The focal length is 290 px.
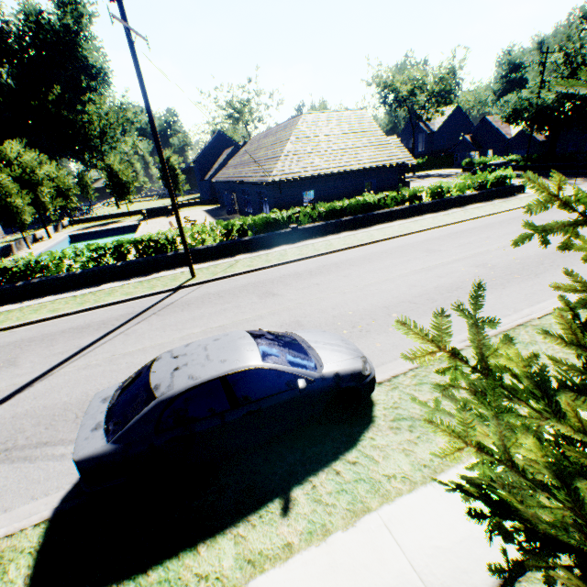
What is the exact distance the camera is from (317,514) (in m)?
3.89

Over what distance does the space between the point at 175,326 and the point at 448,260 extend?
10745 mm

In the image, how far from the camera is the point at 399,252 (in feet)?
45.0

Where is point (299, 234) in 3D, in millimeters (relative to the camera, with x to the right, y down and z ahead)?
(358, -3556, 17641)

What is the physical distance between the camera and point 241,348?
4.93 metres

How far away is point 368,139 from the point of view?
22.6m

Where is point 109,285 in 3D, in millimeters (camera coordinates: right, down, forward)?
(-8674, -368, 13844)

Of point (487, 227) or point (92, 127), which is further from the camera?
point (92, 127)

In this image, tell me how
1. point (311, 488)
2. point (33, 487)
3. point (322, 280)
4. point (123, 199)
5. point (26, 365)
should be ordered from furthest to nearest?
1. point (123, 199)
2. point (322, 280)
3. point (26, 365)
4. point (33, 487)
5. point (311, 488)

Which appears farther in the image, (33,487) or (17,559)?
(33,487)

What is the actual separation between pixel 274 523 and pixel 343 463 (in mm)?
1265

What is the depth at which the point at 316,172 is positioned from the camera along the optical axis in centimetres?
1978

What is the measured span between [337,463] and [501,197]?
2594cm

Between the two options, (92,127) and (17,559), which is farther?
(92,127)

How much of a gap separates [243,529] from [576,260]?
13489 millimetres

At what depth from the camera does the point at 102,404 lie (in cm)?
472

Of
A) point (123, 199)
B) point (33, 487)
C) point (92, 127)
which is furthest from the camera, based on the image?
point (92, 127)

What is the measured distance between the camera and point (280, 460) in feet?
15.3

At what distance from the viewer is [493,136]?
49.0 meters

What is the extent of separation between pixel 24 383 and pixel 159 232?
10.2m

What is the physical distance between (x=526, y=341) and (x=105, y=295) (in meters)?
14.6

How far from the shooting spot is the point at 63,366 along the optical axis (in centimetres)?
806

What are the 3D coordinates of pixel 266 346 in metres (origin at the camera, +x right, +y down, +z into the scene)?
(-0.47, 0.92, 5.13)
